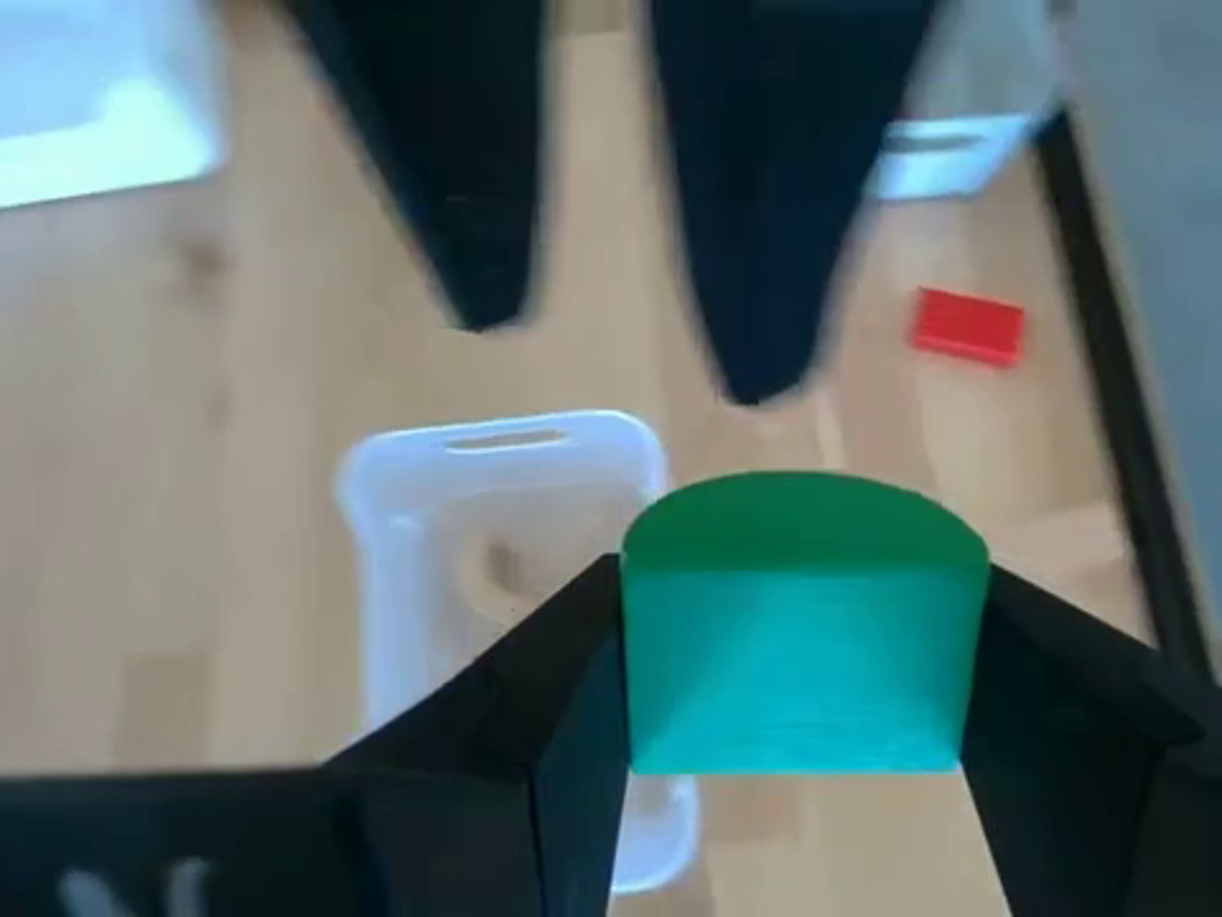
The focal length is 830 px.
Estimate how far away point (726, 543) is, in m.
0.09
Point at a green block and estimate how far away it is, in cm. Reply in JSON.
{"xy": [793, 625], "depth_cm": 9.1}
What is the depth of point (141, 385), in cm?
44.9
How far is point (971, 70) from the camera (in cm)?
51.1
